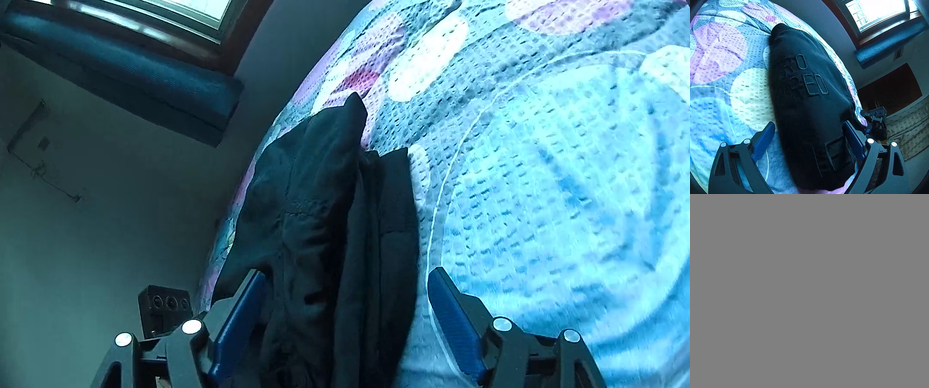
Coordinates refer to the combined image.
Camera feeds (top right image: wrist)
The small black garment located at column 807, row 93 and the point at column 794, row 91: distance? Answer in centimetres.
1.6

Estimate, in the real 3D scene, the distance from the point at column 810, row 53 to the point at column 805, row 104. Answer in centimetres.
9.1

What's nearer the camera in this picture, the point at column 767, row 87 or the point at column 805, row 104?
point at column 805, row 104

Tell me the distance from the viewpoint to the small black garment located at column 807, row 93. Answer in centimetres.
10.7

Depth-wise, which is further back, the point at column 788, row 152 or the point at column 783, row 51?
point at column 783, row 51

How far is the point at column 810, row 53 from where the picture was taken? Answer in centimetres.
14.3

Tell which is farther away: the point at column 766, row 141 or the point at column 794, row 91.
point at column 794, row 91

